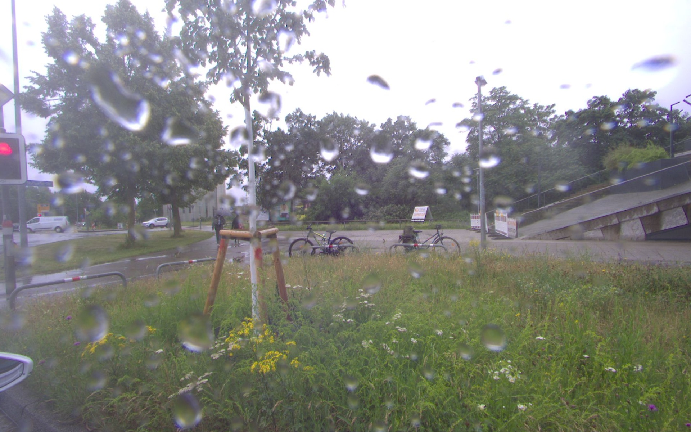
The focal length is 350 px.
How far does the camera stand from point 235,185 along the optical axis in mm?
48429

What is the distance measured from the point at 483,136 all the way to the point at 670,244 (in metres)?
8.68

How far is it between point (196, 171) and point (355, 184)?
2268 centimetres

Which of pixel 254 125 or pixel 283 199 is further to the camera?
pixel 283 199

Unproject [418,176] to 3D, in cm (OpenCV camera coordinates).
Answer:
(854, -514, 4137)

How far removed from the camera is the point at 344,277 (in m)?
6.45

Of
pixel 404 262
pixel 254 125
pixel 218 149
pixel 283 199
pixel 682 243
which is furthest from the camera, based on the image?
pixel 283 199

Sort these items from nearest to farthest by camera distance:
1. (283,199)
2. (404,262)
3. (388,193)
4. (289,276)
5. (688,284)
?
1. (688,284)
2. (289,276)
3. (404,262)
4. (388,193)
5. (283,199)

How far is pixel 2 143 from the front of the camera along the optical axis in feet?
23.2

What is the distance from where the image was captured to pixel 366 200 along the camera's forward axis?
43.9 m

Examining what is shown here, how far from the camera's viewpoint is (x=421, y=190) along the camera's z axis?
40.5 m

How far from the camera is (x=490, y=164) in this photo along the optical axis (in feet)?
128

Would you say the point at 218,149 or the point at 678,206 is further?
the point at 218,149

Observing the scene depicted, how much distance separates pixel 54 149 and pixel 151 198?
11284 mm

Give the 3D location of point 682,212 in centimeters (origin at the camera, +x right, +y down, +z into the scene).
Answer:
(1165, -34, 1223)

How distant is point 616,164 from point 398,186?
94.3 ft

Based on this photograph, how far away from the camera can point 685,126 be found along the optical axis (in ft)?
115

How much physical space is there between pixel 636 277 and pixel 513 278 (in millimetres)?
1740

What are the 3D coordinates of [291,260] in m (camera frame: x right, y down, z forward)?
(-1.34, 0.90, 8.70)

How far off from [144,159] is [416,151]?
33.9 meters

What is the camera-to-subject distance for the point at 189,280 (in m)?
6.53

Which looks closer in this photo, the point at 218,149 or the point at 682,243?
the point at 682,243

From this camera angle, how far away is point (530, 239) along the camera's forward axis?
1492cm
